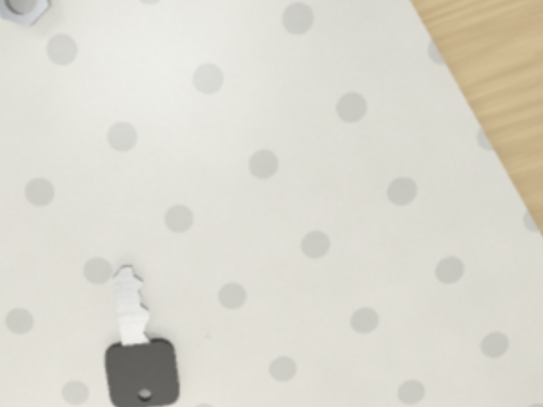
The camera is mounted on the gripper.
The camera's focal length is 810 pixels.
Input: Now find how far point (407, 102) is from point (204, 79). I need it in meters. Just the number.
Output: 0.056
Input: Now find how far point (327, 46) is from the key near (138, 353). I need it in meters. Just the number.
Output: 0.102
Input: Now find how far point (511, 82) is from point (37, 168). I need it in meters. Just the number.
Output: 0.132
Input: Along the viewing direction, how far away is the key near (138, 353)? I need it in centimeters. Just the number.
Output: 23.6
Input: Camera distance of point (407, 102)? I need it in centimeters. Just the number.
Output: 23.0
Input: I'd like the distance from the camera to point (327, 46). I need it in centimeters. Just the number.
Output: 22.3
